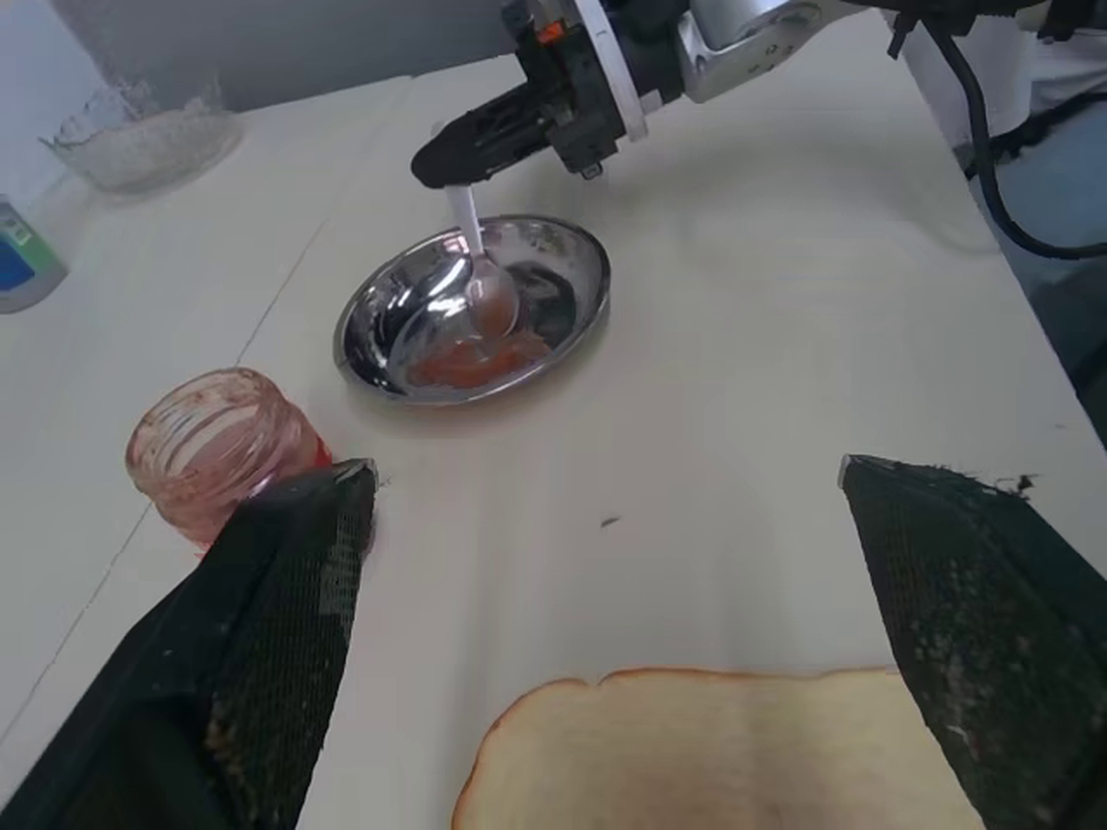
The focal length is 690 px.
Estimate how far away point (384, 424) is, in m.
0.318
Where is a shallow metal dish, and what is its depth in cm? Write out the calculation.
Pixel: (405, 327)
Opposite edges: (338, 363), (606, 259)
Size in the image = sqrt((606 - 338)^2 + (363 - 259)^2) = 287 px
Physical size ≈ 13.6 cm
Depth = focal length * physical size / size in the image = 690 * 13.6 / 287 = 32.7 cm
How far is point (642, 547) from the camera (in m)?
0.242
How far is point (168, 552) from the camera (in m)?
0.298
